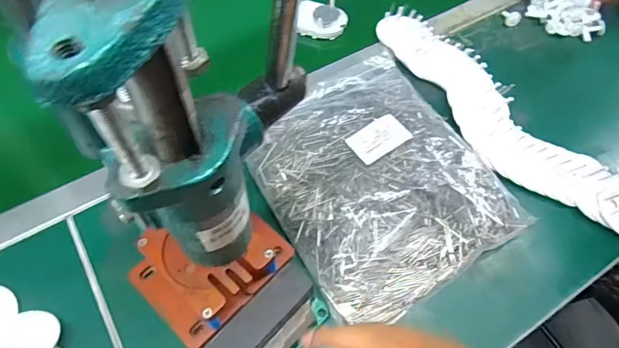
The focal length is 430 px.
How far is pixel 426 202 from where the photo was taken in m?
0.434

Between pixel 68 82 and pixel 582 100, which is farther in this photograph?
pixel 582 100

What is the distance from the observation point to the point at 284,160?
45.6cm

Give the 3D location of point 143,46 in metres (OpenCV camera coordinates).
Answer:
(-0.044, -0.034, 0.113)

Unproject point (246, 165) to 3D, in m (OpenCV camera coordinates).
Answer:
(-0.070, -0.009, 0.476)

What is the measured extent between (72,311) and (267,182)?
0.218 meters

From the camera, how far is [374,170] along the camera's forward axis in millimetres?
434

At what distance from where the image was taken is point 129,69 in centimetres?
11.1

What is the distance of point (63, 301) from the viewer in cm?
40.3

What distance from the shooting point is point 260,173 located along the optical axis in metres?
0.459

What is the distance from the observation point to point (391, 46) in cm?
58.1

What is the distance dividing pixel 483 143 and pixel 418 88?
0.103m

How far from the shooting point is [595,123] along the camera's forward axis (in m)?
0.546

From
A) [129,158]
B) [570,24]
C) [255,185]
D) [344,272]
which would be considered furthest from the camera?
[570,24]

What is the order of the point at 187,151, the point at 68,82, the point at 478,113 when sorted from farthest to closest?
the point at 478,113, the point at 187,151, the point at 68,82

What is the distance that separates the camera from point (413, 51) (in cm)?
56.8

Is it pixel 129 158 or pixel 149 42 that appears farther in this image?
pixel 129 158

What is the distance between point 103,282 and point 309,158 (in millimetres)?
236

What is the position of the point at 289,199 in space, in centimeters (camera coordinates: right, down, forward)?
(-2.1, 2.6, 43.8)

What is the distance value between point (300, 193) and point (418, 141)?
0.438 ft

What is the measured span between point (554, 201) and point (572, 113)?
0.154 metres
